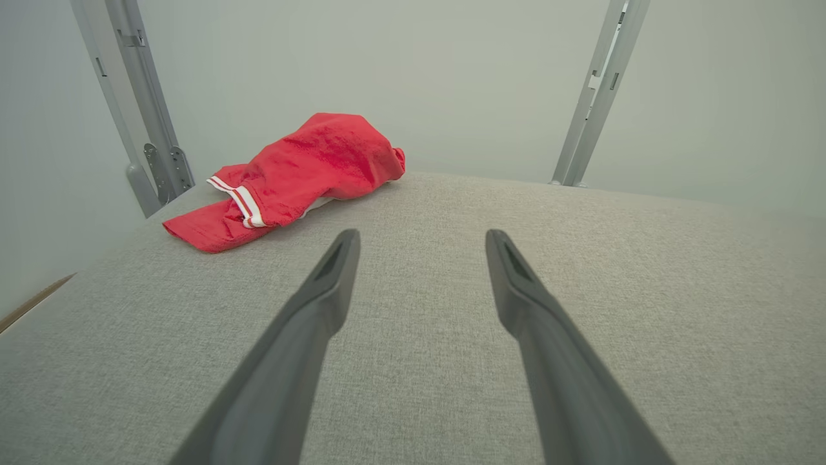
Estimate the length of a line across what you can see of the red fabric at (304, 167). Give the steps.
Actual span: about 23.9 cm
Edges: (164, 225), (383, 136)
Span in pixels = sqrt((383 - 164)^2 + (225 - 136)^2) = 236 px
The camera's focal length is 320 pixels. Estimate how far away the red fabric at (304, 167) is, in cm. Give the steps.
Distance from the camera = focal length * actual span / span in pixels = 320 * 23.9 / 236 = 32.4 cm
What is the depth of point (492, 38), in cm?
63.2
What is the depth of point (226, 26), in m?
0.638
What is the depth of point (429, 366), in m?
0.209
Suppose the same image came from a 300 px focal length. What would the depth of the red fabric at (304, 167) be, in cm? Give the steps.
Distance from the camera = focal length * actual span / span in pixels = 300 * 23.9 / 236 = 30.4 cm
